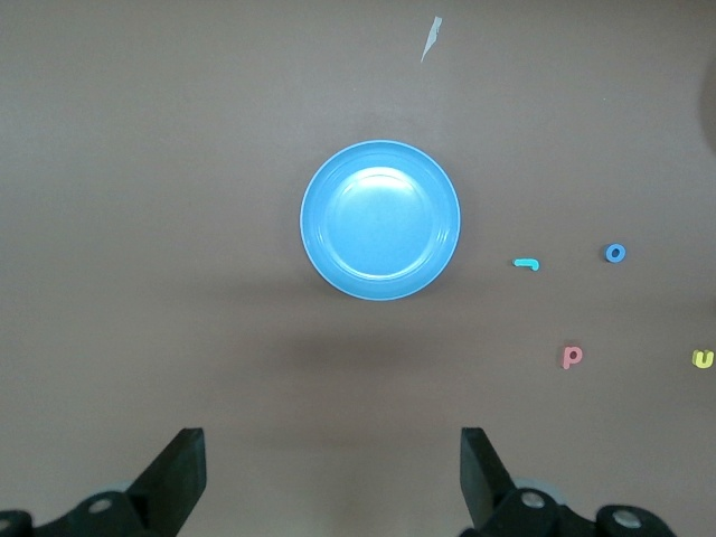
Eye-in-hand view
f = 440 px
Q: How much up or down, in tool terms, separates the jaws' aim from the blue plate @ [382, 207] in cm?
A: up 11.1
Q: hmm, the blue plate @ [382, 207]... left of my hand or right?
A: right
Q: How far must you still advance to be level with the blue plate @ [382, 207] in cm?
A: 39.3
